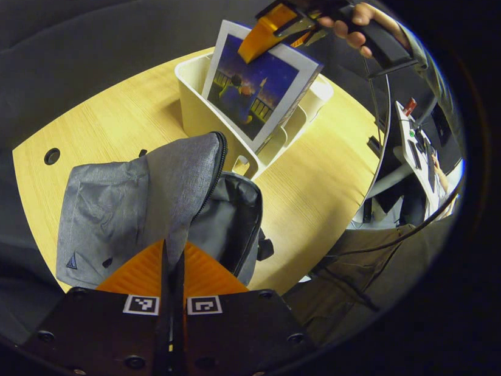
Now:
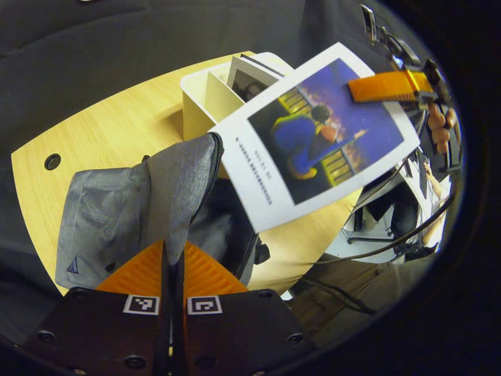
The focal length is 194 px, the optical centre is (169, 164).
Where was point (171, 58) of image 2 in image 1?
[169, 47]
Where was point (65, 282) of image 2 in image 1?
[65, 278]
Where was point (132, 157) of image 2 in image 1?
[131, 149]
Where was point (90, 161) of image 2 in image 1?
[89, 154]
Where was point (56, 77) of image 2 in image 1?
[51, 72]
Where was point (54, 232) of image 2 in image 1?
[54, 228]
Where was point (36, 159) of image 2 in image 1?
[36, 154]
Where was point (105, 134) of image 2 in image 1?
[103, 126]
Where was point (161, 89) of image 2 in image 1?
[160, 78]
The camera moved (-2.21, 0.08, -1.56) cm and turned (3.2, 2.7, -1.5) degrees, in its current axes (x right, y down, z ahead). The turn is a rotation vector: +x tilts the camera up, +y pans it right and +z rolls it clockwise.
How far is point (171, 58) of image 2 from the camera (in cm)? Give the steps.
Match in image 1: (169, 47)
Lens distortion: too large to triangulate
Estimated depth ≈ 59.8 cm
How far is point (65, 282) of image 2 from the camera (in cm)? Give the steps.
Match in image 1: (65, 278)
Lens distortion: too large to triangulate
Estimated depth ≈ 28.3 cm
